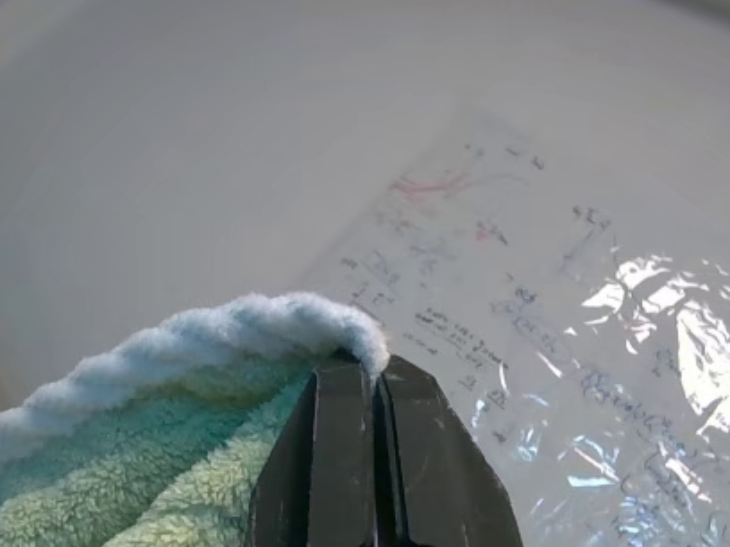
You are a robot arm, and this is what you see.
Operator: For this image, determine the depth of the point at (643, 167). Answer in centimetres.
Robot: 155.4
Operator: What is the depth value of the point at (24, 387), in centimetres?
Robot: 166.8
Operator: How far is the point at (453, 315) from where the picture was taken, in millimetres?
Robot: 1467
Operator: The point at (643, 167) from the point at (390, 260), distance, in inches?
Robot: 22.0
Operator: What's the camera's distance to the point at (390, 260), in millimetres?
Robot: 1571
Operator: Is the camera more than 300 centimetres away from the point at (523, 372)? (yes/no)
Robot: No
